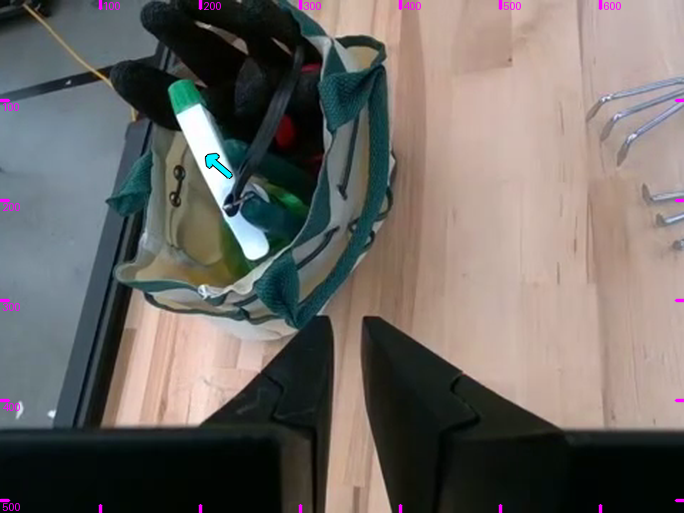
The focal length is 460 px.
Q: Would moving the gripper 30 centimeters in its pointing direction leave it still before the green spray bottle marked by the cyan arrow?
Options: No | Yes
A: No
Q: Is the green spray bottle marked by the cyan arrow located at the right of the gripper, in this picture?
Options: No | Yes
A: No
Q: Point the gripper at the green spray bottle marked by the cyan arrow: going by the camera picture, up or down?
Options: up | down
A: up
